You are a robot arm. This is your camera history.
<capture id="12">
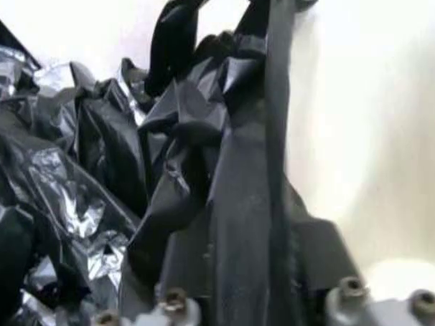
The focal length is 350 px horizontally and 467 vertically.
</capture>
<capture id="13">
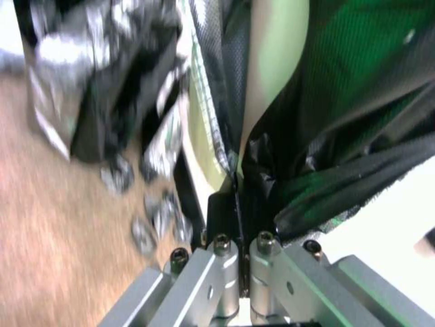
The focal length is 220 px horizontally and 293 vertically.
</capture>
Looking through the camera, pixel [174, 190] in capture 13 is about 53.6 cm away.
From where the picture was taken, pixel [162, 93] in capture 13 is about 45.9 cm away.
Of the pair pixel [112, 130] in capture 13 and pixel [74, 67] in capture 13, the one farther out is pixel [112, 130] in capture 13.
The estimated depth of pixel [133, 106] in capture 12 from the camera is 51.6 cm.
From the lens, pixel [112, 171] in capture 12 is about 51.2 cm away.
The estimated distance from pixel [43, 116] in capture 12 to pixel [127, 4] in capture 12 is 18.0 cm.
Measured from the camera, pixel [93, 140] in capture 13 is 35.4 cm away.
